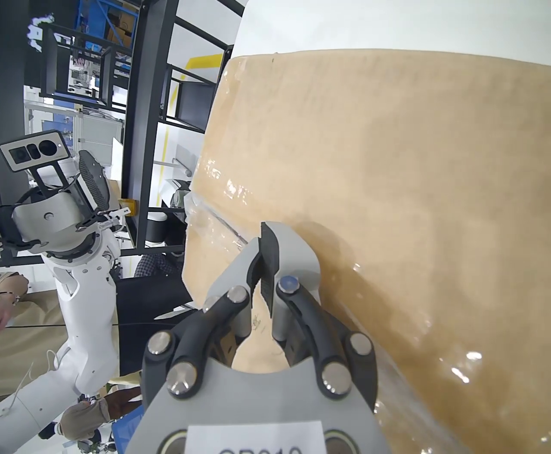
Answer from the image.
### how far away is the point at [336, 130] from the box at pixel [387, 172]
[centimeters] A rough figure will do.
3 cm or so.

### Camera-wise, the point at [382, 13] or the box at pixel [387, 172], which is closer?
The box at pixel [387, 172].

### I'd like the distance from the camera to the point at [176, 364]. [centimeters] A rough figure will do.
6 cm, roughly.

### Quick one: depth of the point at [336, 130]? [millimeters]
The depth is 95 mm.

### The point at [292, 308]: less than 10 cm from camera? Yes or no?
Yes

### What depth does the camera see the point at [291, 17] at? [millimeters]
Its depth is about 324 mm.

